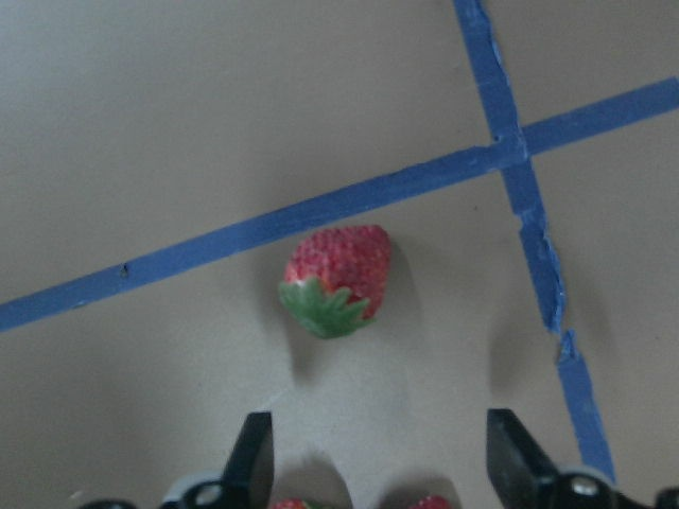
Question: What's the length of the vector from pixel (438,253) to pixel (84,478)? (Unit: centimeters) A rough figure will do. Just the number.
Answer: 16

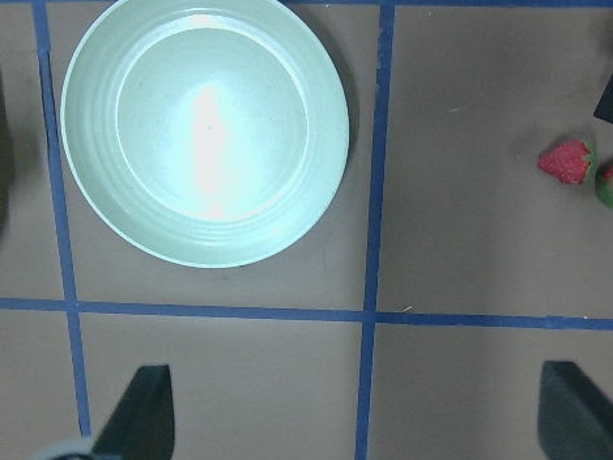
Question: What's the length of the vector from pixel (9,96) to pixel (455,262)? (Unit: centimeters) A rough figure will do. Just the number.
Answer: 35

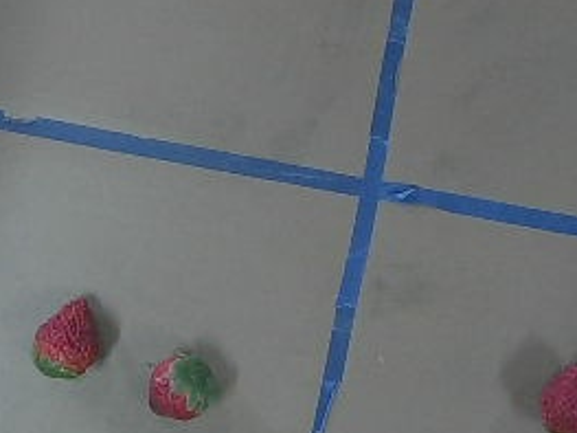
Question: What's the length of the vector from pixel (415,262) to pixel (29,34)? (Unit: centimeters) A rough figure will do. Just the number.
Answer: 23

